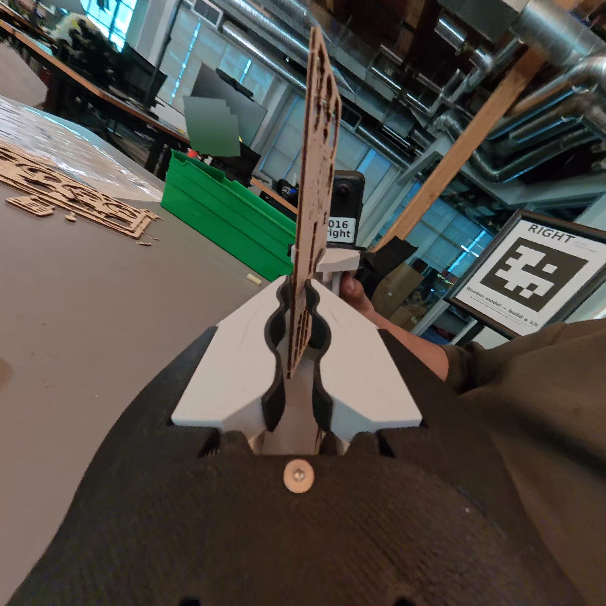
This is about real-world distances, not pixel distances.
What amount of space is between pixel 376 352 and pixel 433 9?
447.9 centimetres

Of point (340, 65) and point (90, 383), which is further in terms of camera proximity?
point (340, 65)

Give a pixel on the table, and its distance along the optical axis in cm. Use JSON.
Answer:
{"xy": [126, 303], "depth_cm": 23.5}

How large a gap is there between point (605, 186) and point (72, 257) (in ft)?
12.46

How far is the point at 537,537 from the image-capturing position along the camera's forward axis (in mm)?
46

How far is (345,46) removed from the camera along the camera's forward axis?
3.73 meters

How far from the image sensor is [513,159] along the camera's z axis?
125.85 inches

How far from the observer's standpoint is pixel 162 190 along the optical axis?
56.5cm

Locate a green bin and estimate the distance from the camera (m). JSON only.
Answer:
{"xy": [226, 213], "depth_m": 0.466}

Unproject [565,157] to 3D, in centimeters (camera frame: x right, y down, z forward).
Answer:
(311.6, -172.8, 302.2)

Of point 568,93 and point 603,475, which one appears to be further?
point 568,93

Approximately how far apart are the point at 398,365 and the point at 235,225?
0.45 metres

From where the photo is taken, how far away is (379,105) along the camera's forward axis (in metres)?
4.45

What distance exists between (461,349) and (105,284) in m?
0.48

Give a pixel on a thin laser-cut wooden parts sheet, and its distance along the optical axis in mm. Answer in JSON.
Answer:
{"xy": [316, 196], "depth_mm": 146}

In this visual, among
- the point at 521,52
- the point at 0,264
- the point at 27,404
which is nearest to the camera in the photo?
the point at 27,404

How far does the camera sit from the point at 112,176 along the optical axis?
46.4 cm

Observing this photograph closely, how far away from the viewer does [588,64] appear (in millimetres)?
1602

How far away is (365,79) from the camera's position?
3.99 metres

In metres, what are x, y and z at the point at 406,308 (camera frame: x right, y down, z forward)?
(1.800, 0.090, 4.402)
